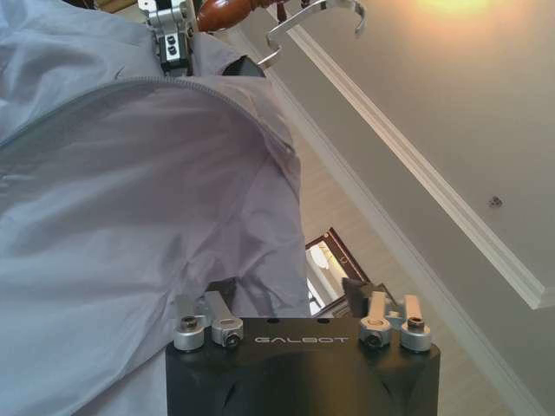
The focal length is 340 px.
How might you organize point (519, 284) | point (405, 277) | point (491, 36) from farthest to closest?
1. point (405, 277)
2. point (519, 284)
3. point (491, 36)

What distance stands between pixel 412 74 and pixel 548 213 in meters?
1.287

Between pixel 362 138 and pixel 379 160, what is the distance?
0.961ft

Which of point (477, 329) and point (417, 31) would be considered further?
point (477, 329)

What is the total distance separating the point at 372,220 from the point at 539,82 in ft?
7.478

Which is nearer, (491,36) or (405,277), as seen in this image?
(491,36)

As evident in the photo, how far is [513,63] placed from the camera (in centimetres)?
176.3

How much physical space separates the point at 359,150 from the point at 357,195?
0.583 metres

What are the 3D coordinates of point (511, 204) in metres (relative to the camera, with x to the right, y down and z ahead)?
(1.609, -0.038, 2.277)

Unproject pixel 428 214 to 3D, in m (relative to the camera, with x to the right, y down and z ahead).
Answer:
(1.391, 0.036, 3.034)

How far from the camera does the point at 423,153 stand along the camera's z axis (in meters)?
2.852

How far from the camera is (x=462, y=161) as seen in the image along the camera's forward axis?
97.77 inches

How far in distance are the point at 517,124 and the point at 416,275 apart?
200.5 cm

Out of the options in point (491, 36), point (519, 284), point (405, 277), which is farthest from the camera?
point (405, 277)

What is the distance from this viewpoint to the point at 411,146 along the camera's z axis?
2.944m

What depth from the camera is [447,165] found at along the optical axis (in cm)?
265.0

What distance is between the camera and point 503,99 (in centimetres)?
192.2

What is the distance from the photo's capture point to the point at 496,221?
2.485 meters

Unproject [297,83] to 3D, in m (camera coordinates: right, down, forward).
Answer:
(0.290, -1.580, 4.211)

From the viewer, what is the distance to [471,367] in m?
3.162

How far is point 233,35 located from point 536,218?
14.891 ft

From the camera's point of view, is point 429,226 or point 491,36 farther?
point 429,226

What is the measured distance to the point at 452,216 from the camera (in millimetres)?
2735
